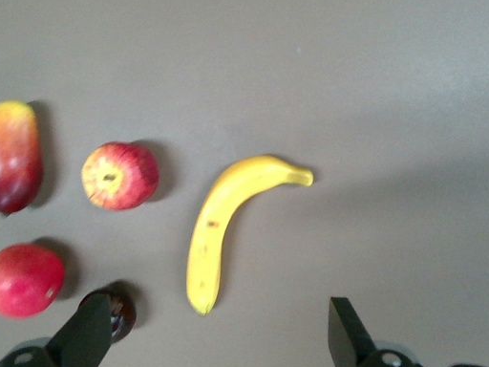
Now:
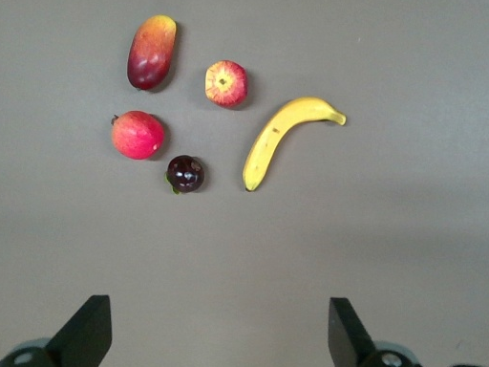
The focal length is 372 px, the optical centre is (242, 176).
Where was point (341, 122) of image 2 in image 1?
[307, 183]
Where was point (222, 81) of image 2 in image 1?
[108, 178]
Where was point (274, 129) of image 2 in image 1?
[210, 222]
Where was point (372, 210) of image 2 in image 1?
[391, 292]
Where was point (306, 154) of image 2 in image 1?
[271, 236]
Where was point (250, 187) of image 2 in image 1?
[204, 310]
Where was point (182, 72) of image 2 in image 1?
[66, 167]
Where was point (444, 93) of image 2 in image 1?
[449, 93]
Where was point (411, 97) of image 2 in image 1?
[401, 114]
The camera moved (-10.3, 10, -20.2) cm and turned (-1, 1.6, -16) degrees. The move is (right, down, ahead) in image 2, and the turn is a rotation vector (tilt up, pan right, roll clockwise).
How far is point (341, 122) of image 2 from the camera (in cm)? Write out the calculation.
In image 1: (307, 183)
Lens distortion: small
With the camera's turn undone = (307, 183) rotated by (1, -1.6, 16) degrees = (293, 193)
Parallax in y = 193 − 122 = 71 px
Pixels from centre = 193 − 176 = 17 px
Depth = (focal length × move down − pixels from centre × move ahead) / parallax = (372 × 10 − 17 × (-20.2)) / 71 = (3720 − (-343.4)) / 71 = 4063.4 / 71 = 57.2 cm
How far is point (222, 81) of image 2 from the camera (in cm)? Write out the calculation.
In image 1: (108, 178)
Lens distortion: small
With the camera's turn undone = (108, 178) rotated by (1, -1.6, 16) degrees = (102, 133)
Parallax in x = 102 − 222 = -120 px
Pixels from centre = 102 − 242 = -140 px
Depth = (focal length × move right − pixels from centre × move ahead) / parallax = (372 × (-10.3) − (-140) × (-20.2)) / (-120) = (-3831.6 − 2828) / (-120) = -6659.6 / (-120) = 55.5 cm
